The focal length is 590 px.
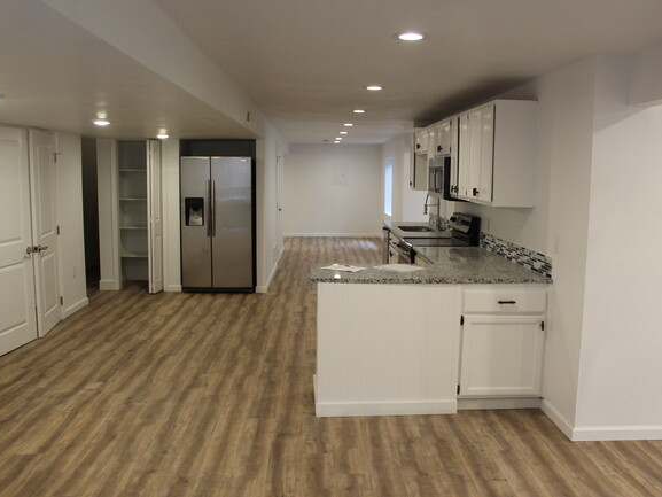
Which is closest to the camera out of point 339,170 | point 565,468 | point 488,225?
point 565,468

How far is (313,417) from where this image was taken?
12.6ft

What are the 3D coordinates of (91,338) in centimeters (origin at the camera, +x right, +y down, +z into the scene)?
(-228, 85, 566)

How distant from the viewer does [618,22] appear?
2506 millimetres

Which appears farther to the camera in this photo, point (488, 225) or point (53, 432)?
point (488, 225)

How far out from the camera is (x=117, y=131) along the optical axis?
20.3ft

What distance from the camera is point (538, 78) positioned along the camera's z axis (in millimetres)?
4013

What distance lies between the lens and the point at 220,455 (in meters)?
3.31

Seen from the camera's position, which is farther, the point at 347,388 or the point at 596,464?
the point at 347,388

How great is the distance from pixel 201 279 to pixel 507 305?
15.8 ft

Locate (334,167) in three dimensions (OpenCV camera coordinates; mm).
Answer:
(83, -1907, 13783)

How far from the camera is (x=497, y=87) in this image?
4524 millimetres

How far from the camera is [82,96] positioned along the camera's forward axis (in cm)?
328

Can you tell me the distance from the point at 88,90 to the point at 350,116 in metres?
4.22

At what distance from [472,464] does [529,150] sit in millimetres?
2097

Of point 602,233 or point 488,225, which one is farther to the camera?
point 488,225

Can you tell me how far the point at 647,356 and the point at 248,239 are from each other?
203 inches

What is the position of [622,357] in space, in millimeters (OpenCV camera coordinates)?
(1719, 643, 3432)

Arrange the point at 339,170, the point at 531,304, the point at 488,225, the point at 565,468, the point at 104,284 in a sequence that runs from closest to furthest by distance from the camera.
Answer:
the point at 565,468 → the point at 531,304 → the point at 488,225 → the point at 104,284 → the point at 339,170

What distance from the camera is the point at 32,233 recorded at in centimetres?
554

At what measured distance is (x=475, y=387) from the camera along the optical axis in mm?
3855

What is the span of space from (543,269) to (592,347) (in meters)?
0.69

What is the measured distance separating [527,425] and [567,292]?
88cm
